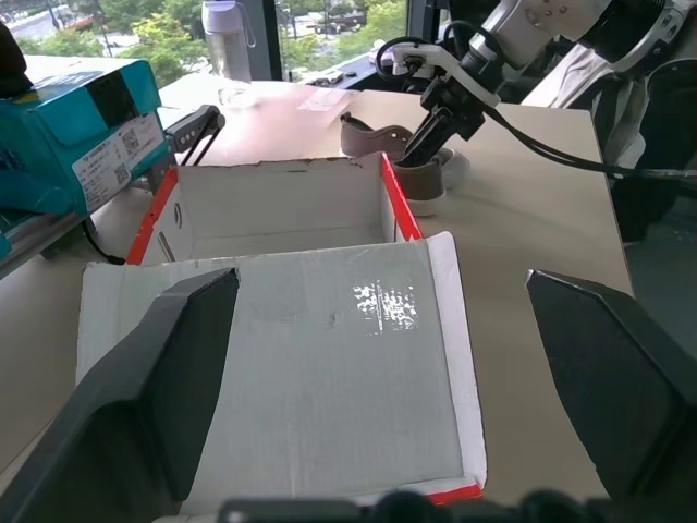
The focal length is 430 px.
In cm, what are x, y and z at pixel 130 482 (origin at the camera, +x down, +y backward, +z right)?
(3.3, -6.4, -3.2)

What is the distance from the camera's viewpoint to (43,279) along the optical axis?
38.8 centimetres

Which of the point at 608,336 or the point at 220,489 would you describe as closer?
the point at 608,336

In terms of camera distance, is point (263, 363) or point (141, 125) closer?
point (263, 363)

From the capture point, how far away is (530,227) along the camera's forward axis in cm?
42.9

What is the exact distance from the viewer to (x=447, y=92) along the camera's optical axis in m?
0.401

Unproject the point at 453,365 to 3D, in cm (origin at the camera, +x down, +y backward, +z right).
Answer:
(5.8, -24.5, 6.1)

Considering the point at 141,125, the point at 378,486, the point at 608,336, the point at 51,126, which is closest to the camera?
the point at 608,336

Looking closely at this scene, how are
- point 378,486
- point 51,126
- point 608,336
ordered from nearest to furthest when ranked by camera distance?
point 608,336
point 378,486
point 51,126

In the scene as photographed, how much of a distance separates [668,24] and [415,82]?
0.698 ft

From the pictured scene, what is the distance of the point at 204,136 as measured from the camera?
51.2 centimetres

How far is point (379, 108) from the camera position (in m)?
0.689

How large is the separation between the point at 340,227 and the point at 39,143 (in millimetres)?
254

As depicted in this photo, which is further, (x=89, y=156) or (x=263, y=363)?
(x=89, y=156)

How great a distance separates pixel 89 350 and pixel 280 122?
1.610ft

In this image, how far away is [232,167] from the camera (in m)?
0.387

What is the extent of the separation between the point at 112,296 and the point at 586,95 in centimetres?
94.8

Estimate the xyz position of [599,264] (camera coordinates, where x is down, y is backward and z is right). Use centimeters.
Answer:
(0.1, -38.6, 23.0)

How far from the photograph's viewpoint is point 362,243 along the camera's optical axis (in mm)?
416

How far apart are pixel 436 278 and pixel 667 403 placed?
20.6 cm

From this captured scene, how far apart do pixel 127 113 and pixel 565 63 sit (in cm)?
97.1

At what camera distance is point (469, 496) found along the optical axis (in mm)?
219

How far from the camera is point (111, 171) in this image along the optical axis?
1.207ft
